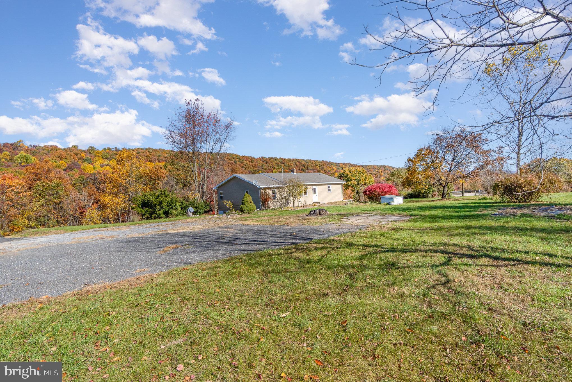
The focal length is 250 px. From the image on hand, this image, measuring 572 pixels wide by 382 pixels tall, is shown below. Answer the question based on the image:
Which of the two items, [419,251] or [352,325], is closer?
[352,325]

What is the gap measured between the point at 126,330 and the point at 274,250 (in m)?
3.73

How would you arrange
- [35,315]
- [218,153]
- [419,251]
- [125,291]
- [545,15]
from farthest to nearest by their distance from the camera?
[218,153]
[419,251]
[125,291]
[35,315]
[545,15]

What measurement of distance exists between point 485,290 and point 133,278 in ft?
19.1

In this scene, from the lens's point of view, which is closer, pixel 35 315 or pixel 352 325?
pixel 352 325

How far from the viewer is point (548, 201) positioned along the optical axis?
12719 mm

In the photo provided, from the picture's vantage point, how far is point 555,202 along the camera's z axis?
11828 mm

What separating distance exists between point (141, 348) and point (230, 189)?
23.8 m

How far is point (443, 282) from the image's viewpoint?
3656mm

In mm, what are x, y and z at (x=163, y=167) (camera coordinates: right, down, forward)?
(-13635, -2587, 27281)

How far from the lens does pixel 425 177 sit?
74.6ft

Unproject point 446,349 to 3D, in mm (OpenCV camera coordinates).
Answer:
(1529, 1504, 2338)

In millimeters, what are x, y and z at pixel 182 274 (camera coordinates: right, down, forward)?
(-2014, 1618, 4785)

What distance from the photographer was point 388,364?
7.21ft

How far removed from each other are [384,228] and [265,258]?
462cm

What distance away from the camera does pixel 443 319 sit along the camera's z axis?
2.79 metres

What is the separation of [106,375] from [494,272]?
5.14 metres

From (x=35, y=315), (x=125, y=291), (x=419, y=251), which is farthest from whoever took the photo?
(x=419, y=251)

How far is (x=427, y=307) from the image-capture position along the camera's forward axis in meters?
3.06

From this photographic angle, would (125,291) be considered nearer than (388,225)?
Yes

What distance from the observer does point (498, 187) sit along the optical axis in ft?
46.8

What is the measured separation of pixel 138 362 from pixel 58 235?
41.0ft

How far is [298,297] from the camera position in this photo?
3508mm
